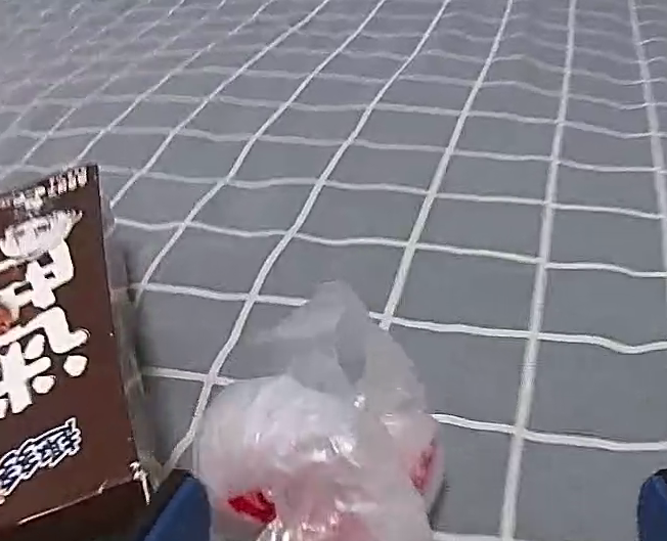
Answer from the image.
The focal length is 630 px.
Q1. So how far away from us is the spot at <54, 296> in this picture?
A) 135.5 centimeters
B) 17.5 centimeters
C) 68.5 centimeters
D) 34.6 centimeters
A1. B

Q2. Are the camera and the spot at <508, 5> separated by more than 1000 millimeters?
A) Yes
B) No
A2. B

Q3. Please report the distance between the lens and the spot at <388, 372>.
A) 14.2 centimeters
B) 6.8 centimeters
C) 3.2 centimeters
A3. A

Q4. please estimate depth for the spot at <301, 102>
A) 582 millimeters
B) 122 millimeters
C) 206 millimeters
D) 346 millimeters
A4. D

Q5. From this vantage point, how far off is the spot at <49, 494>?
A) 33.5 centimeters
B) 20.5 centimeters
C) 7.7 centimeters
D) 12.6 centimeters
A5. D

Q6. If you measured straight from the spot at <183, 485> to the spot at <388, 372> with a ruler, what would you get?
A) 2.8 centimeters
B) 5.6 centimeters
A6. B

